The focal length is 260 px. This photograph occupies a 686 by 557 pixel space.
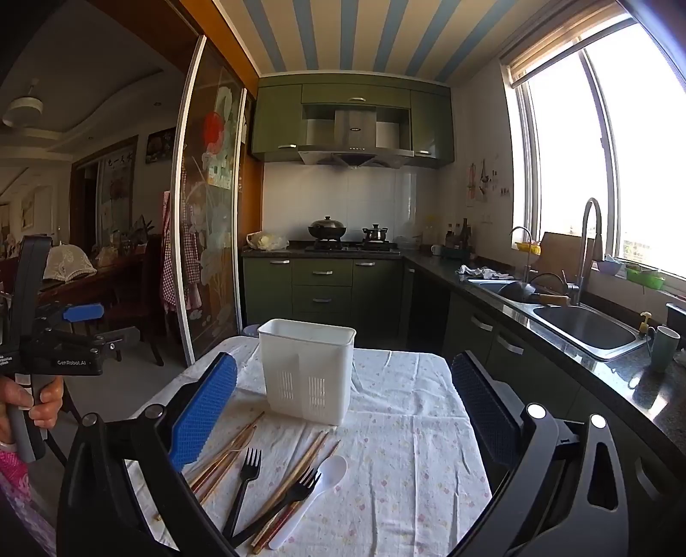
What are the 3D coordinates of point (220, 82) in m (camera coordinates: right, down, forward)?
(-0.802, -1.340, 1.243)

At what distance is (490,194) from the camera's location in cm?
162.1

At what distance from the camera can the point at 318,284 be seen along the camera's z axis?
2.082 metres

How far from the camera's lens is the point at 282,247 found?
2.191 meters

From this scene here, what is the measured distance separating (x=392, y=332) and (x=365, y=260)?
0.669m

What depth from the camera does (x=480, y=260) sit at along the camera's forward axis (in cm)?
176.8

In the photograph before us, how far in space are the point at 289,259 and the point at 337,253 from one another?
380mm

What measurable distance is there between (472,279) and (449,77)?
6.236ft

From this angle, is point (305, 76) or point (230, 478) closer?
point (230, 478)

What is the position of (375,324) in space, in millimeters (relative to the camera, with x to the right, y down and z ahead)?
(290, 343, 2178)

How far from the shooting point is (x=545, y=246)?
3.541 ft

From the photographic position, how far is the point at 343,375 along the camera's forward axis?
1.216ft

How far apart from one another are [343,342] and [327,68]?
2371 mm

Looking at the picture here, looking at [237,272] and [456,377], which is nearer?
[456,377]

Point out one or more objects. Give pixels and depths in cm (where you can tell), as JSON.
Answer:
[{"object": "steel range hood", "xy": [355, 150], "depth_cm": 194.5}, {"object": "small pot", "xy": [375, 235], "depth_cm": 224.6}, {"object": "tall arched faucet", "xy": [585, 243]}, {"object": "lidded wok", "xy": [327, 228], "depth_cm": 214.0}, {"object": "dark countertop", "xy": [600, 368]}, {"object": "sliding glass door", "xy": [210, 214]}]

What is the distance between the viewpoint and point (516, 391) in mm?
595

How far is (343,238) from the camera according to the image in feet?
8.359
